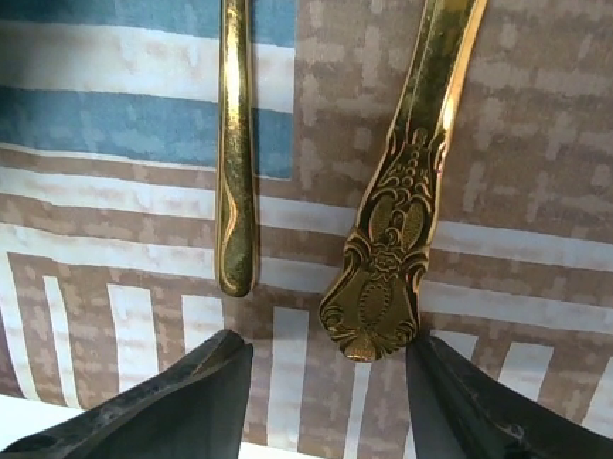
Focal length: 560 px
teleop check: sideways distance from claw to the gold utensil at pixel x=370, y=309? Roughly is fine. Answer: 0.01 metres to the right
